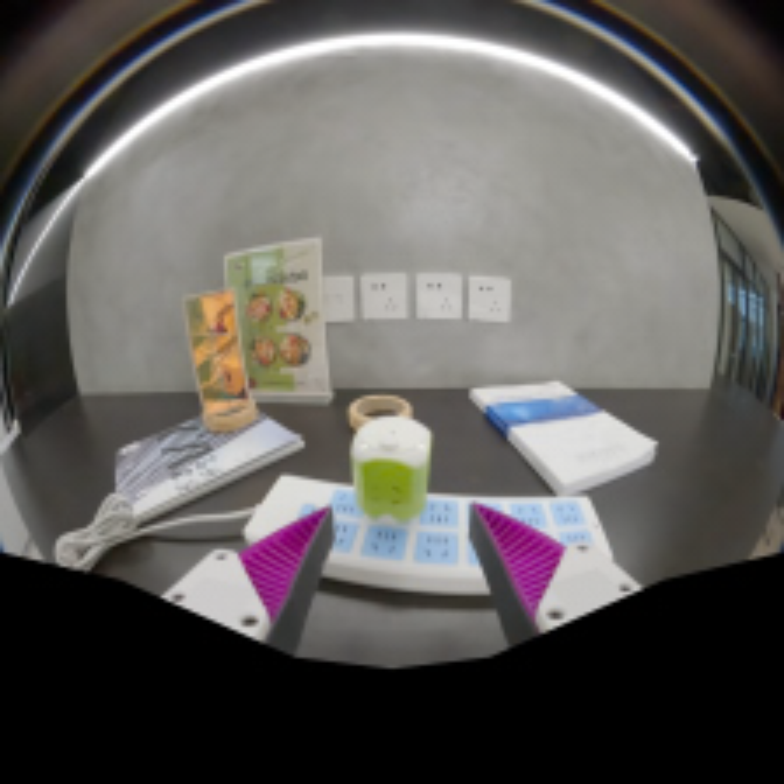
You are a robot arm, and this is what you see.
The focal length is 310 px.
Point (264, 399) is 0mm above the table.
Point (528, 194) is 422mm above the table.
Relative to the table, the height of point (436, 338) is 107mm.
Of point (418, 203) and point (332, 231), point (332, 231) is lower.
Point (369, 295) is 193mm above the table.
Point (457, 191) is 407mm above the table.
